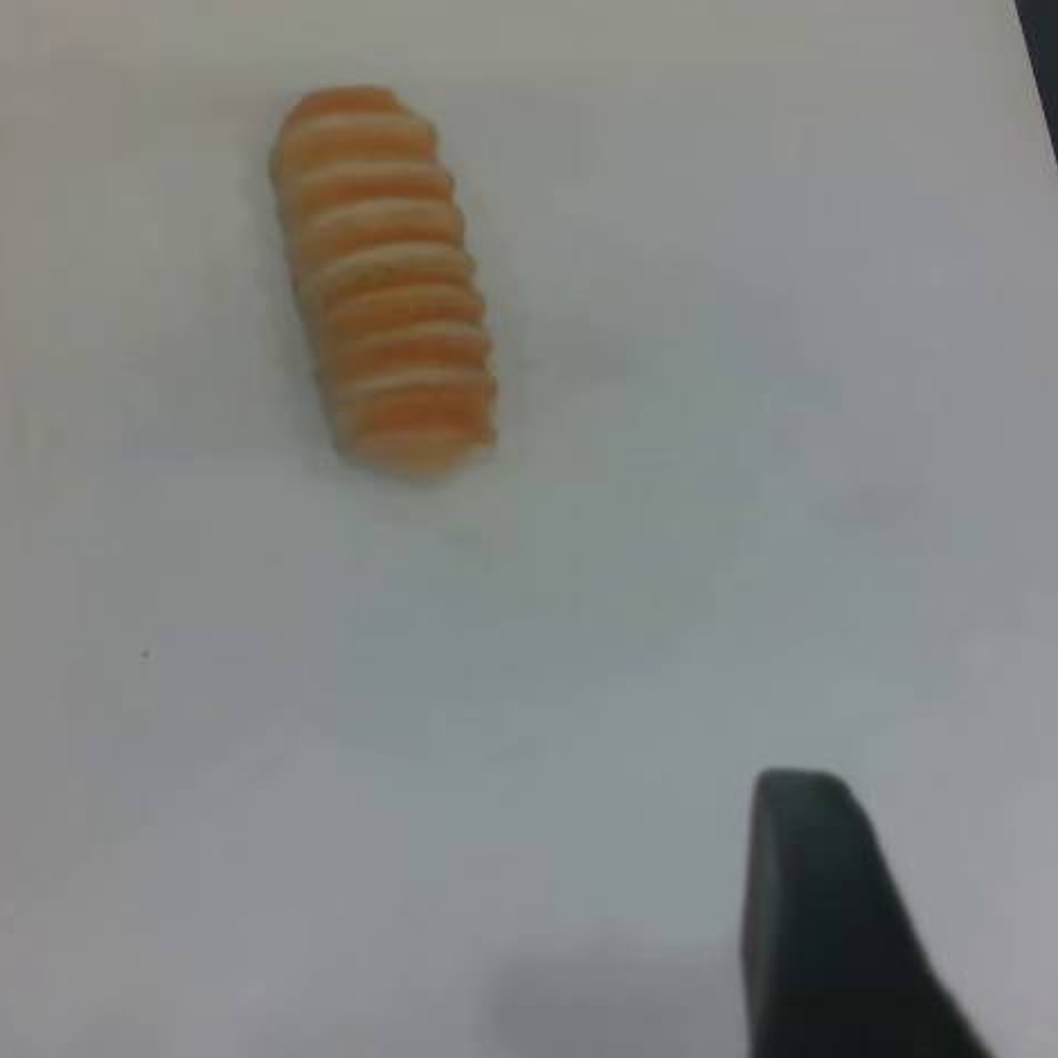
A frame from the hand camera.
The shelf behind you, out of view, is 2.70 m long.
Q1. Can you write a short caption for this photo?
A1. A single item lies on a pale surface with a dark gripper finger nearby.

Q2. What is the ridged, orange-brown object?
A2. It looks like a small ridged piece of food, such as a bread roll or a pasta piece.

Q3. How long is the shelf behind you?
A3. 2.70 m

Q4. Give your best guess for how wide the bread at (386, 368) is. In cm, please.
A4. 6.4 centimeters

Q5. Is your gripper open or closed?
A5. Can't tell; only one finger is visible

